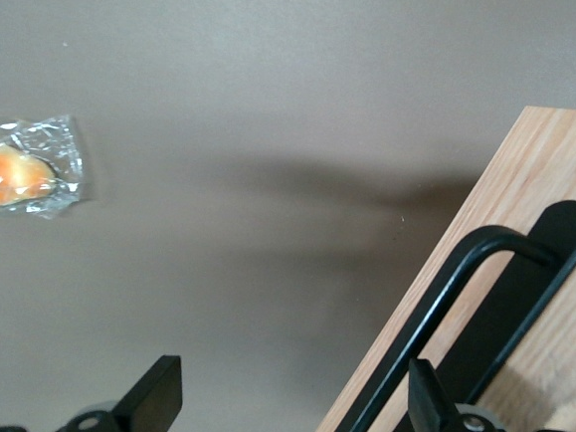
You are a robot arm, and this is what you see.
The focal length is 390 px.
I need to point straight at the wrapped roll near (28,170). How much left/right, how much up/down?
A: 9.9 inches left; 2.6 inches down
B: 9.9 inches right; 2.6 inches up
C: 9.9 inches left; 2.6 inches up
D: 9.9 inches right; 2.6 inches down

C

Distance from the end of the fingers to the handle bar near (437,294), please.
A: 1.2 inches
B: 3.7 inches
C: 1.8 inches
D: 2.6 inches

D

How far ahead of the fingertips, in the direction they point, is the wrapped roll near (28,170)?
A: 12.2 inches
B: 7.9 inches

B

